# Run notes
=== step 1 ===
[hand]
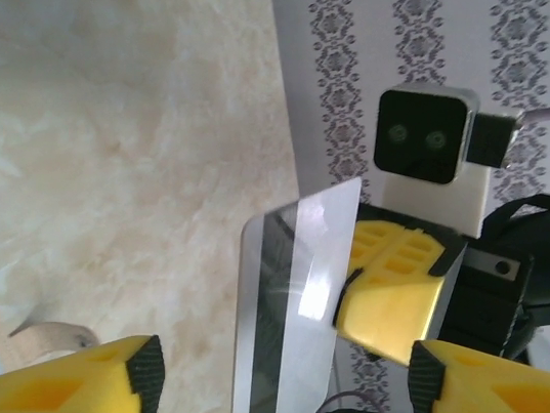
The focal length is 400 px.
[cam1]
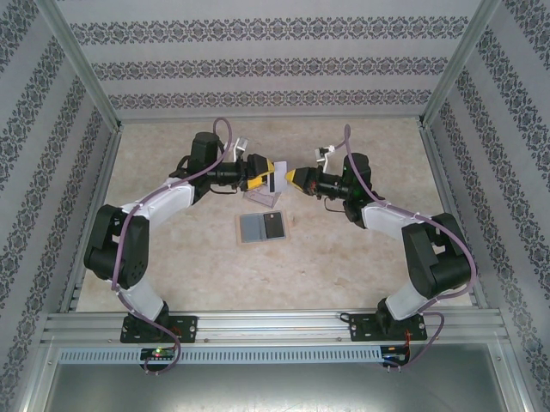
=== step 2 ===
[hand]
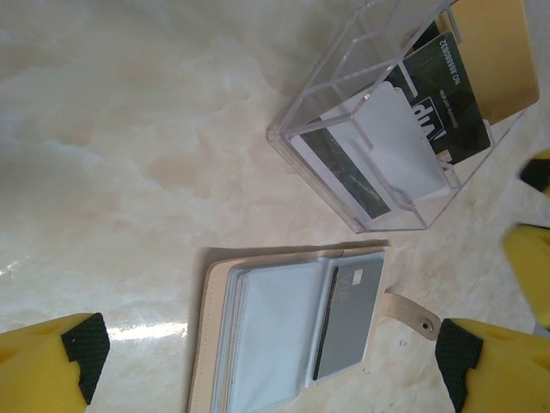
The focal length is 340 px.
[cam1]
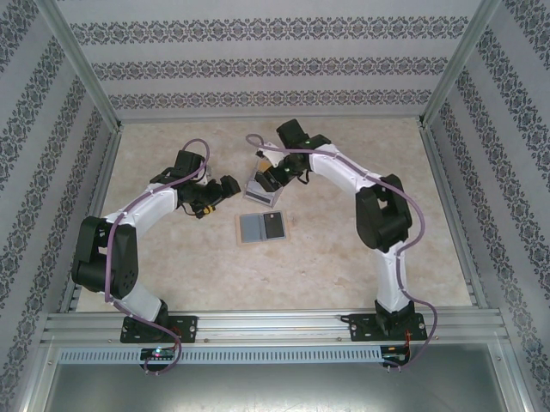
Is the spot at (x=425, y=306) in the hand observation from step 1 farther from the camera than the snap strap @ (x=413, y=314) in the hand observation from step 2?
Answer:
No
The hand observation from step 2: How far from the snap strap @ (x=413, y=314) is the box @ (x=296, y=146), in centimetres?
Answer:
17.7
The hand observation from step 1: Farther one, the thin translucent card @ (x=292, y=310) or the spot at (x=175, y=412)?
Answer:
spot at (x=175, y=412)
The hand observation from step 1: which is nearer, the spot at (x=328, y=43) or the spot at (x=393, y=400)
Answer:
spot at (x=328, y=43)
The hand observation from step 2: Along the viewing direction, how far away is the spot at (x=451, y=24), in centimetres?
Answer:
16.4
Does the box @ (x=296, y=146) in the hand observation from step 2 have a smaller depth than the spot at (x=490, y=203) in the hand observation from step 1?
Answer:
Yes
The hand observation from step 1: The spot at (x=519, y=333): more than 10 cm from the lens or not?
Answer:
Yes
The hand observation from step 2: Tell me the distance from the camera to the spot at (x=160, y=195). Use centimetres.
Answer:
15.3
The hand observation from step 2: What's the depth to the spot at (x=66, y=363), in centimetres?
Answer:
7.7
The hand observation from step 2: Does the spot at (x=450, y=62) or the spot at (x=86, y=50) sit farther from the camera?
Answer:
spot at (x=450, y=62)
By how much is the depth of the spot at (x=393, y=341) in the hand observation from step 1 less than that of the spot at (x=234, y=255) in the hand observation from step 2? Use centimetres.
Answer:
5.0
